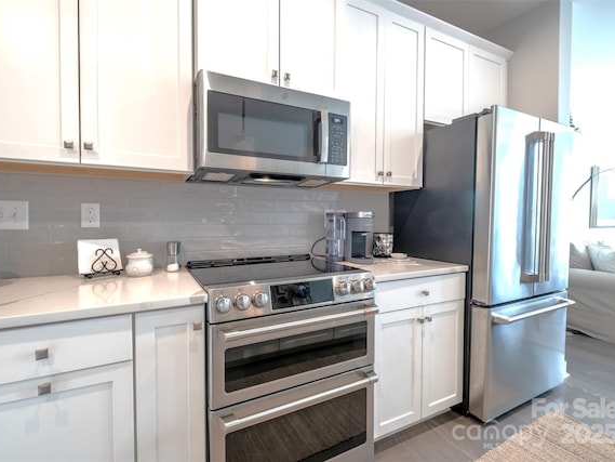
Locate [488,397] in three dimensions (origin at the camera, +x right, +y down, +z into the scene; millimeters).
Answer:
(1040, 963, 1850)

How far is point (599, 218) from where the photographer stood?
4.68 meters

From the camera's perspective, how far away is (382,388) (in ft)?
5.35

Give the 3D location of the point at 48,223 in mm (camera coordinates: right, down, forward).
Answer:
(-1217, -35, 1428)

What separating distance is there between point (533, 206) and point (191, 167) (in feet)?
6.49

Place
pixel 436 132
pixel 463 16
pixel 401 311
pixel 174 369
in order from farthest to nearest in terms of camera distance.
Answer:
pixel 463 16
pixel 436 132
pixel 401 311
pixel 174 369

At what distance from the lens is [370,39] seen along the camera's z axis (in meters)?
1.92

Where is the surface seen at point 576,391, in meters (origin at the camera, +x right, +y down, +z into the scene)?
(1.87, 1.12, 2.26)

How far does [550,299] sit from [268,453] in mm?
2008

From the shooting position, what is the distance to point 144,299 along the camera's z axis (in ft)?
3.48

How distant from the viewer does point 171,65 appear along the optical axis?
1.36 meters

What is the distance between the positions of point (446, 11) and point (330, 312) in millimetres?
2674

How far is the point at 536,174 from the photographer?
1.97m

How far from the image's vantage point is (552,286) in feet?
7.10

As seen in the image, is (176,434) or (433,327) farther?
(433,327)

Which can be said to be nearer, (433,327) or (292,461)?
(292,461)

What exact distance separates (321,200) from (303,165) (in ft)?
2.08

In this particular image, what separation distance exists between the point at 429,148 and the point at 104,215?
2.01 metres

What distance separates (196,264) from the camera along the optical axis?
5.57 feet

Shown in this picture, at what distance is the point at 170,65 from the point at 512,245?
6.76 ft

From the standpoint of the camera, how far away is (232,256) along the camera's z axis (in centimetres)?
187

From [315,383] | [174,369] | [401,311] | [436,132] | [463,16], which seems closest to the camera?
[174,369]
